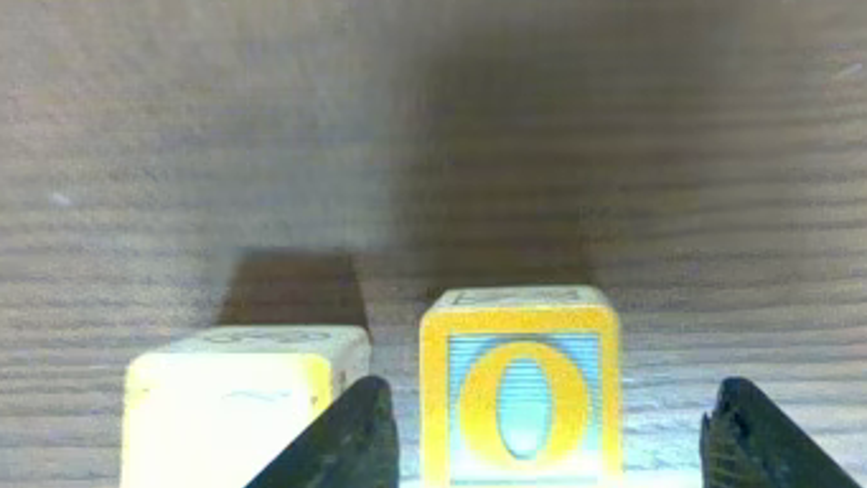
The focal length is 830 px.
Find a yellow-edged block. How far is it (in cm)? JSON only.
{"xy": [522, 341], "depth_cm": 12.3}
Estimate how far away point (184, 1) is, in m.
0.156
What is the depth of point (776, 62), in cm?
15.7
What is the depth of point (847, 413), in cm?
15.2
